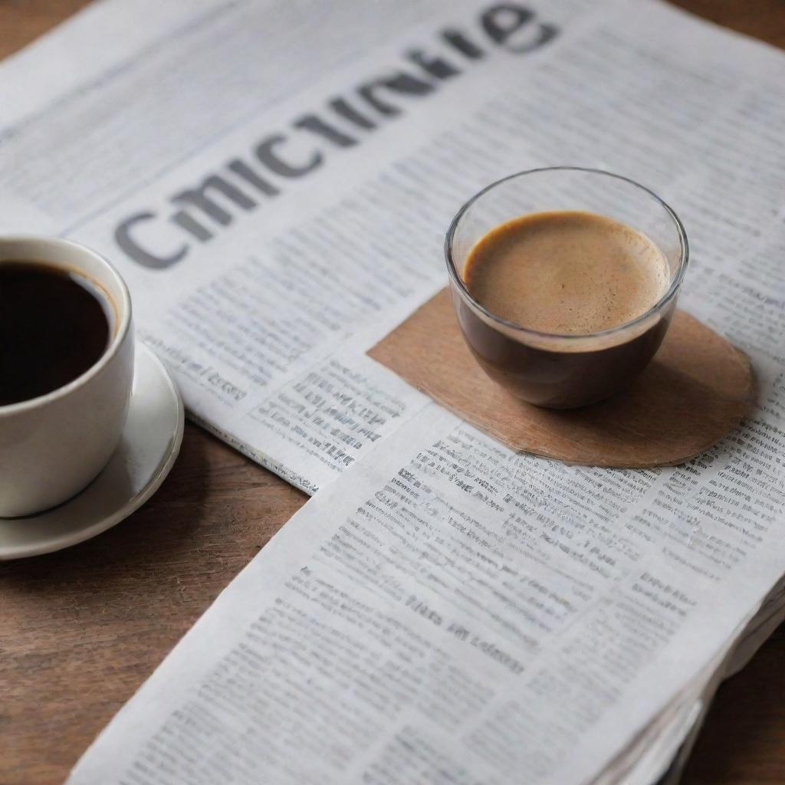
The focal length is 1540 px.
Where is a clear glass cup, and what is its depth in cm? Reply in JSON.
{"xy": [564, 353], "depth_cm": 47.6}
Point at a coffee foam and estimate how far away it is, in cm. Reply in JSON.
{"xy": [566, 272], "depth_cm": 50.5}
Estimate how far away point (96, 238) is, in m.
0.576
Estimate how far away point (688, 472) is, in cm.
49.0
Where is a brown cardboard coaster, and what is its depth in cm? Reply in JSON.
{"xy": [597, 430], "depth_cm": 50.1}
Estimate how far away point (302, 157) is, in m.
0.605
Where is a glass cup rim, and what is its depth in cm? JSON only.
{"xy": [566, 335], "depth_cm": 47.2}
